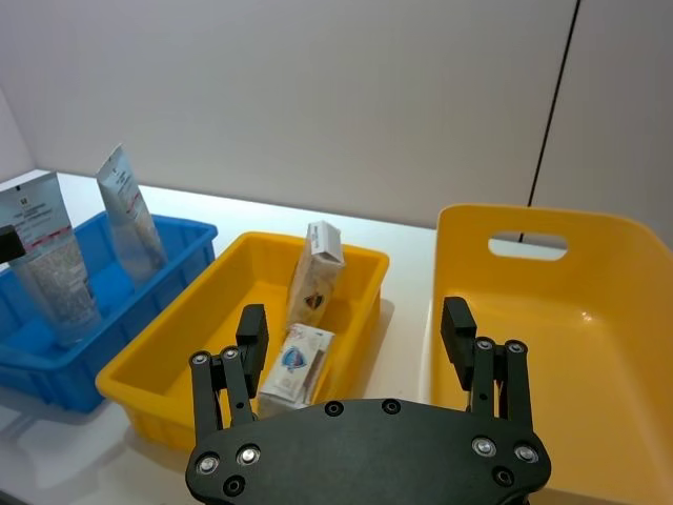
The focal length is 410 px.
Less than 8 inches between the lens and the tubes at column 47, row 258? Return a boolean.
false

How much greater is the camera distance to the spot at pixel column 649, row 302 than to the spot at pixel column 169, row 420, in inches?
About 4 inches further away.

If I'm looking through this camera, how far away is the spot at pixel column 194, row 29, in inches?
23 inches.

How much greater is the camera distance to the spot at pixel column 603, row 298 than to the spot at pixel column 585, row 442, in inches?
Roughly 4 inches.

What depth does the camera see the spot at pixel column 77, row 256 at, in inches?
Approximately 16 inches.

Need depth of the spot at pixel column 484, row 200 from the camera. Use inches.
Depth: 23 inches.

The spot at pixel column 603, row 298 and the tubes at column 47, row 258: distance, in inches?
~22 inches

